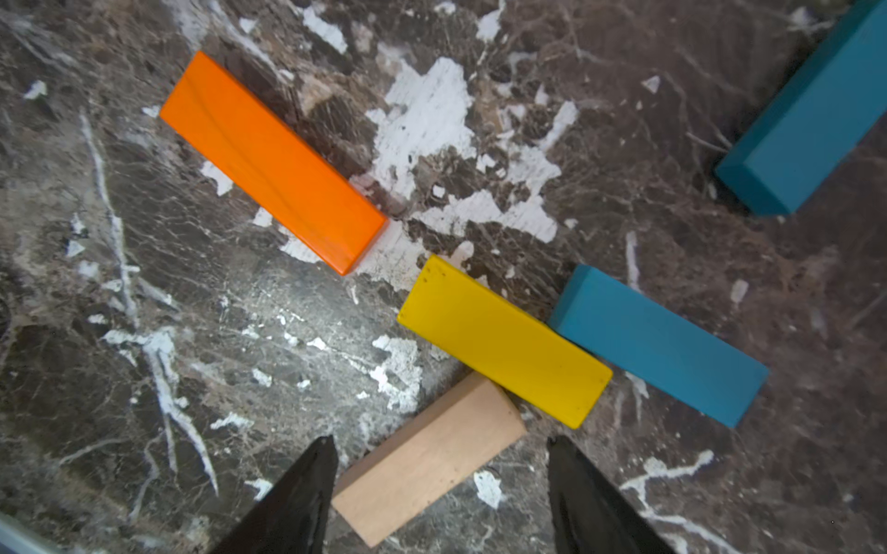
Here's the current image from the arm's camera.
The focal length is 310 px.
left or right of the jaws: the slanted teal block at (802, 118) Pretty sure it's right.
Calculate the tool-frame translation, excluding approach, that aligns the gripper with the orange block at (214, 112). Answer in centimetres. To line the gripper up with the orange block at (214, 112) in its own frame, it should move 8.7cm to the left and 8.8cm up.
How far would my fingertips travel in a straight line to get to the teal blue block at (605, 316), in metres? Roughly 0.083m.
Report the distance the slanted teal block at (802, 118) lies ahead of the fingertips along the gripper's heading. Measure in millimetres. Around 69mm to go.
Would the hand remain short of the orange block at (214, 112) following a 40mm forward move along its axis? Yep
